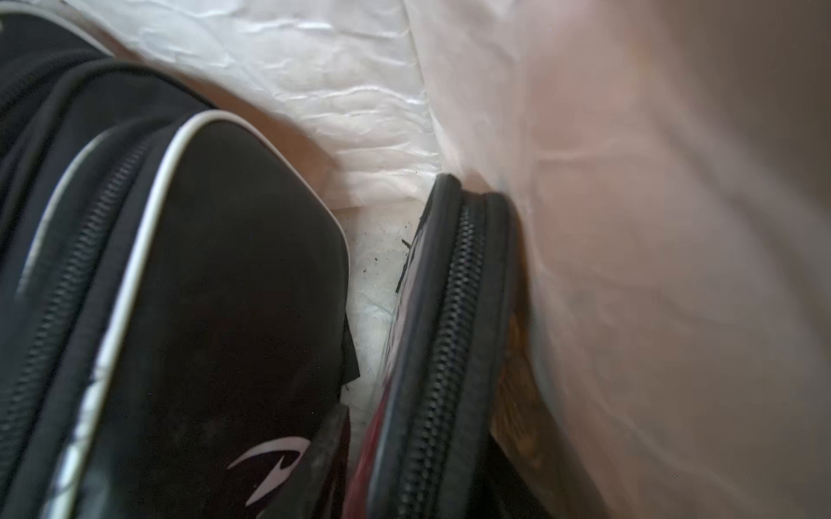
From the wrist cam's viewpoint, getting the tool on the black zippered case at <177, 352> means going up.
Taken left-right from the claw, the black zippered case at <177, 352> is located 67 millimetres left.
